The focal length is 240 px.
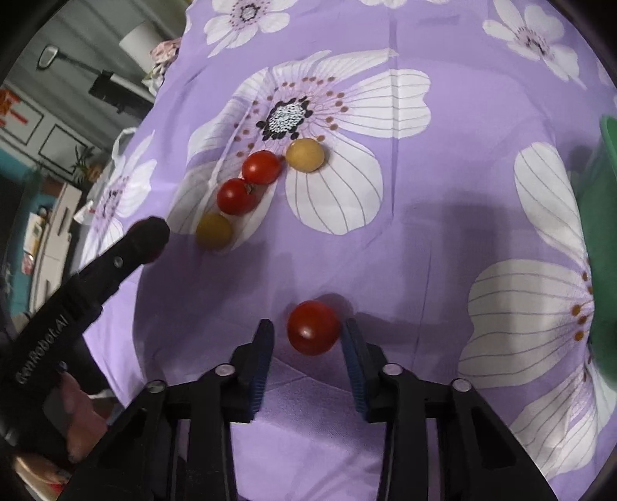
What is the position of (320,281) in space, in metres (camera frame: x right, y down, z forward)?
(0.007, 0.010, 0.139)

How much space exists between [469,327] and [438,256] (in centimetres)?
4.3

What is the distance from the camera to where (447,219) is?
0.399ft

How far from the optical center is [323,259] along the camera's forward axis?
143 millimetres

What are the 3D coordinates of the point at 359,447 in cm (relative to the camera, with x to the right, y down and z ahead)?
(2.3, 8.2, 8.2)

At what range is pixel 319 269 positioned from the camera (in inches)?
5.58

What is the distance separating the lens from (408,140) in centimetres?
14.2

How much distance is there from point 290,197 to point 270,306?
76mm

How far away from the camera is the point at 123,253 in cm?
8.6

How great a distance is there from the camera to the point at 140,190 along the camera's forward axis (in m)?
0.24

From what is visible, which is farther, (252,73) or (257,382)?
(252,73)

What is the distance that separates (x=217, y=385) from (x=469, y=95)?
0.24 metres

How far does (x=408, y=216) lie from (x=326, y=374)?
10.2 centimetres

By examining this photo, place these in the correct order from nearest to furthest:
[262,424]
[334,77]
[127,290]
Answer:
[262,424]
[334,77]
[127,290]

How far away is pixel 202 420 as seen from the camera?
0.05 m

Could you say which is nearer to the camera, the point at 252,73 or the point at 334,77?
the point at 334,77

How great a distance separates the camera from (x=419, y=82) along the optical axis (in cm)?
13.5
